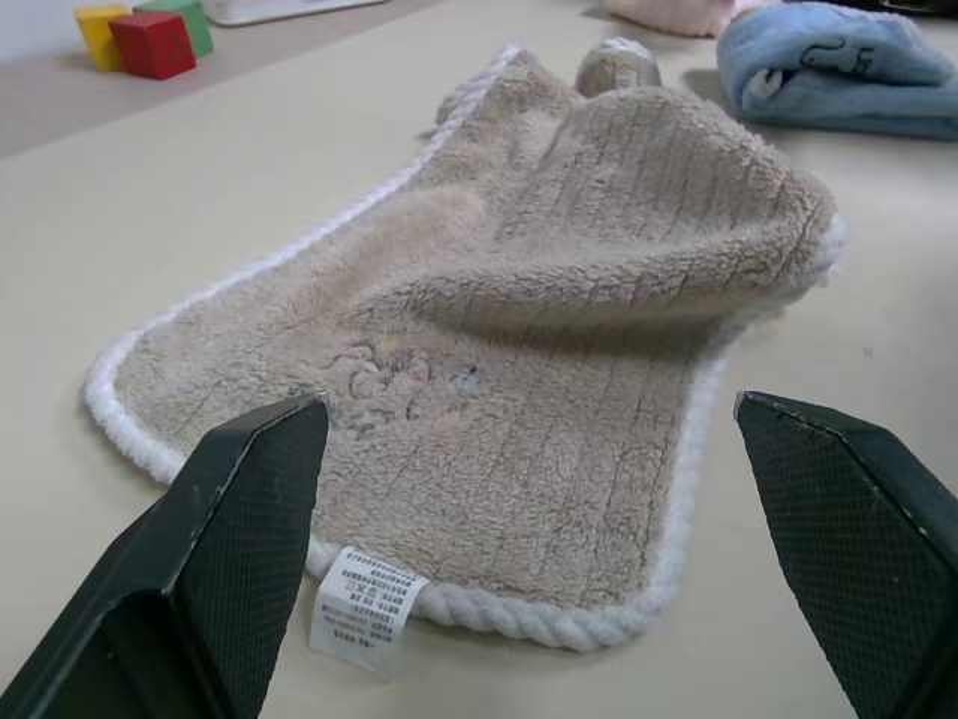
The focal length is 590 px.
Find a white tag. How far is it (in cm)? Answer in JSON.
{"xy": [364, 599], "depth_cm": 14.4}
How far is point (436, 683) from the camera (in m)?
0.135
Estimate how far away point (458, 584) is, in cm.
15.0
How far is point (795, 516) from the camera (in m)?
0.084
